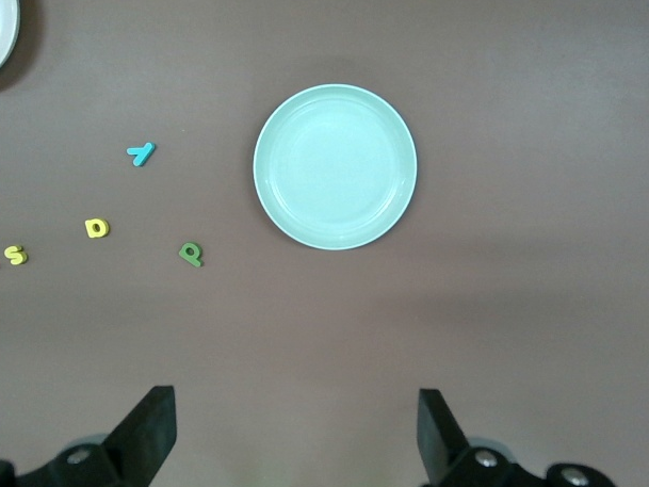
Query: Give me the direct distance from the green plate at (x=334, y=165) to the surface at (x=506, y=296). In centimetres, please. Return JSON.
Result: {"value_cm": 29.8}
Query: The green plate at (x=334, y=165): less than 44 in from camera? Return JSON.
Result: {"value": true}
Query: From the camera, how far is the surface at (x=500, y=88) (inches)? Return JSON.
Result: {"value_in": 19.8}
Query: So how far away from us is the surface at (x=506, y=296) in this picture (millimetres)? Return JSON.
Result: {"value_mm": 564}
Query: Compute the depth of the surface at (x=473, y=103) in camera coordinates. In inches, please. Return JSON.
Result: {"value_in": 20.0}
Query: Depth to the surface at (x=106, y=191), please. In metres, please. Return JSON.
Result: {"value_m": 0.533}
